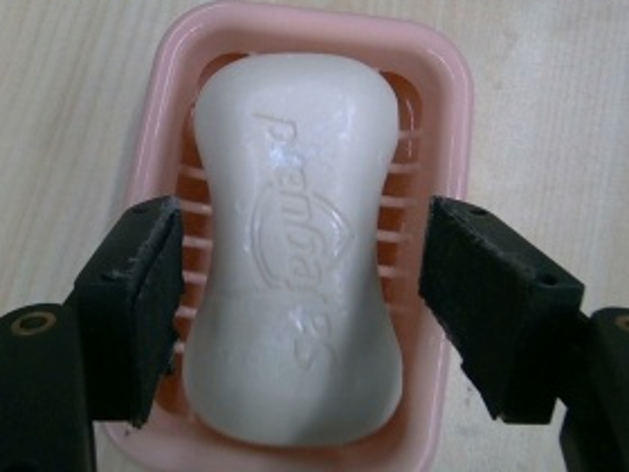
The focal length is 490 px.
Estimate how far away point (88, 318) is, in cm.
6.9
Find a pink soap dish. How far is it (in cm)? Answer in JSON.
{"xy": [230, 30], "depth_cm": 13.1}
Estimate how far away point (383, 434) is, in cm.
11.7
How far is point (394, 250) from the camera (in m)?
0.133
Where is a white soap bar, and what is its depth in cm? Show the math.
Pixel: (290, 349)
Edges: (293, 55), (293, 443)
Span in the image = 443 - 55 = 388 px
Physical span ≈ 8.7 cm
Depth = focal length * physical span / span in the image = 490 * 8.7 / 388 = 11.0 cm
